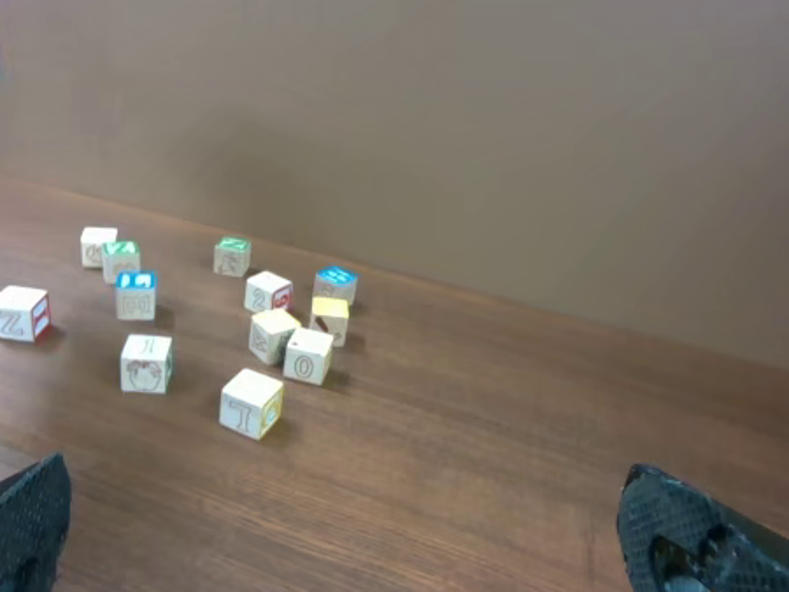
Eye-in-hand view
[request] To grab the cream oval-marked cube at column 251, row 407, do I steer left or right? Reply in plain English.
[reply] Left, as far as I can tell.
[request] How far left/right must the TCP travel to sit in line with the small wooden cube at column 146, row 354 in cm? Reply in plain English.
[reply] Roughly 13.6 centimeters left.
[request] Along the line the hand is pointing, how far ahead of the fingertips does the cream oval-marked cube at column 251, row 407 lie in cm? Reply in plain English.
[reply] 21.9 centimeters along the approach axis.
